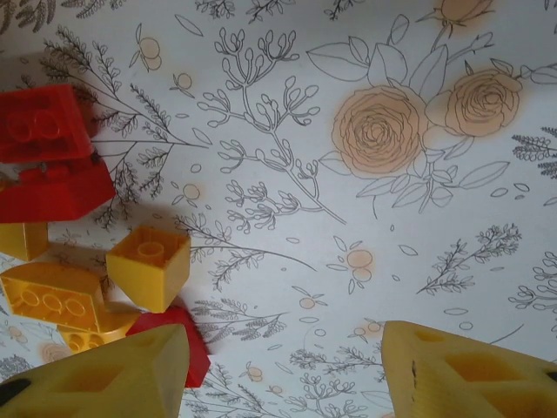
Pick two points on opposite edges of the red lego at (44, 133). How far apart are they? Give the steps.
Physical span ≈ 3.3 cm
Edge pixels: (42, 87), (46, 160)
Apparent span = √((46 - 42)² + (160 - 87)²) = 73 px
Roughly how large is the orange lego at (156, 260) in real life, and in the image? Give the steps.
Physical span ≈ 4.1 cm
Edge pixels: (125, 292), (182, 235)
Apparent span = √((182 - 125)² + (292 - 235)²) = 81 px
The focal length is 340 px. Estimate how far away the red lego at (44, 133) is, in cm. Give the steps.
Distance from the camera = focal length × physical span / apparent span = 340 × 3.3 / 73 = 15.4 cm
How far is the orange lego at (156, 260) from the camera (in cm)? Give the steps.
Distance from the camera = focal length × physical span / apparent span = 340 × 4.1 / 81 = 17.2 cm
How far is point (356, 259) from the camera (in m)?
0.18
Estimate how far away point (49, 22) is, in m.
0.15
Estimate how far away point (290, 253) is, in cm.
18.3
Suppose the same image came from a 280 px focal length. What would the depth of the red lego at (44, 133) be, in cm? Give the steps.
Distance from the camera = focal length × physical span / apparent span = 280 × 3.3 / 73 = 12.7 cm
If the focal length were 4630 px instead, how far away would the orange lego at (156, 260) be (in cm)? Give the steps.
Distance from the camera = focal length × physical span / apparent span = 4630 × 4.1 / 81 = 234.4 cm
